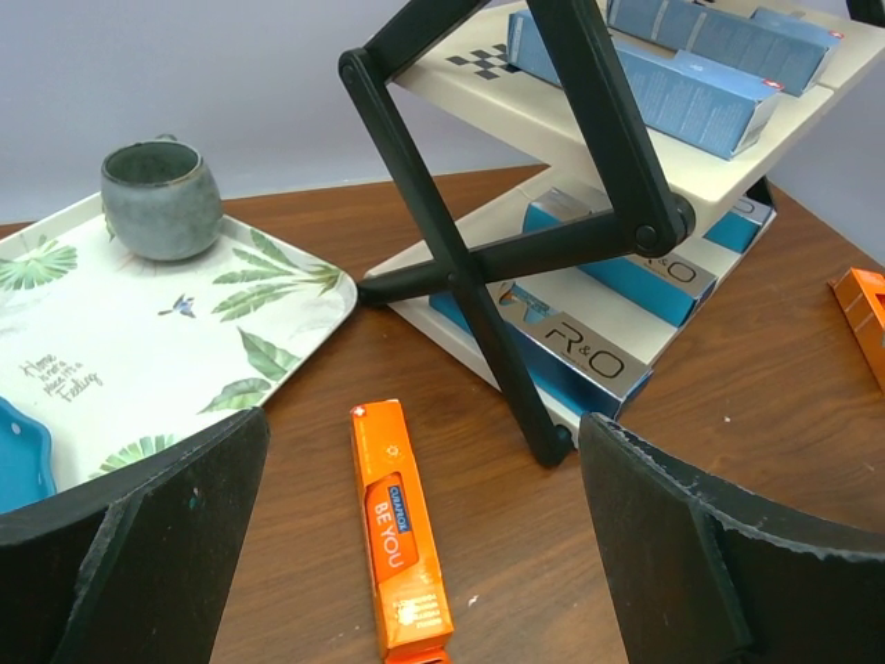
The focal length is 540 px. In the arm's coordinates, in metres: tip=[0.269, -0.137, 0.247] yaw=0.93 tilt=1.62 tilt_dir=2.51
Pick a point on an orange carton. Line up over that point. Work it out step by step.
Orange carton: pixel (412, 614)
Going straight down, the gripper lands at: (395, 640)
Gap right in the image ≈ 0.008 m
Gap up in the image ≈ 0.014 m
Image right, in the arm's axes = (cos(yaw), sin(yaw)) = (cos(0.93), sin(0.93)) = (0.598, 0.802)
Image up, in the arm's axes = (-sin(yaw), cos(yaw)) = (-0.802, 0.598)
Move = gap right × image right + gap up × image up = 0.008 × (0.598, 0.802) + 0.014 × (-0.802, 0.598) = (-0.006, 0.015) m
Goal = tip + move = (0.269, -0.137) + (-0.006, 0.015) = (0.263, -0.122) m
Length of the move = √((-0.006)² + 0.015²) = 0.016 m
Lined up before moving (within 0.02 m)? 0.016 < 0.02, so yes
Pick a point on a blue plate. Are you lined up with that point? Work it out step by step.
Blue plate: pixel (25, 441)
Going straight down, the gripper lands at: (395, 640)
Gap right in the image ≈ -0.248 m
Gap up in the image ≈ 0.110 m
Image right, in the arm's axes = (cos(yaw), sin(yaw)) = (cos(0.93), sin(0.93)) = (0.598, 0.802)
Image up, in the arm's axes = (-sin(yaw), cos(yaw)) = (-0.802, 0.598)
Move = gap right × image right + gap up × image up = -0.248 × (0.598, 0.802) + 0.110 × (-0.802, 0.598) = (-0.237, -0.133) m
Goal = tip + move = (0.269, -0.137) + (-0.237, -0.133) = (0.032, -0.270) m
Length of the move = √((-0.237)² + (-0.133)²) = 0.272 m
Lined up (within 0.02 m)? 0.272 ≥ 0.02, so no
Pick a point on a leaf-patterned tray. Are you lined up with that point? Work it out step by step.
Leaf-patterned tray: pixel (127, 352)
Going straight down, the gripper lands at: (395, 640)
Gap right in the image ≈ -0.227 m
Gap up in the image ≈ 0.206 m
Image right, in the arm's axes = (cos(yaw), sin(yaw)) = (cos(0.93), sin(0.93)) = (0.598, 0.802)
Image up, in the arm's axes = (-sin(yaw), cos(yaw)) = (-0.802, 0.598)
Move = gap right × image right + gap up × image up = -0.227 × (0.598, 0.802) + 0.206 × (-0.802, 0.598) = (-0.301, -0.059) m
Goal = tip + move = (0.269, -0.137) + (-0.301, -0.059) = (-0.032, -0.196) m
Length of the move = √((-0.301)² + (-0.059)²) = 0.307 m
Lined up (within 0.02 m)? 0.307 ≥ 0.02, so no
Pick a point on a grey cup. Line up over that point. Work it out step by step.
Grey cup: pixel (161, 199)
Going straight down, the gripper lands at: (395, 640)
Gap right in the image ≈ -0.217 m
Gap up in the image ≈ 0.307 m
Image right, in the arm's axes = (cos(yaw), sin(yaw)) = (cos(0.93), sin(0.93)) = (0.598, 0.802)
Image up, in the arm's axes = (-sin(yaw), cos(yaw)) = (-0.802, 0.598)
Move = gap right × image right + gap up × image up = -0.217 × (0.598, 0.802) + 0.307 × (-0.802, 0.598) = (-0.376, 0.010) m
Goal = tip + move = (0.269, -0.137) + (-0.376, 0.010) = (-0.107, -0.127) m
Length of the move = √((-0.376)² + 0.010²) = 0.376 m
Lined up before moving (within 0.02 m)? 0.376 ≥ 0.02, so no
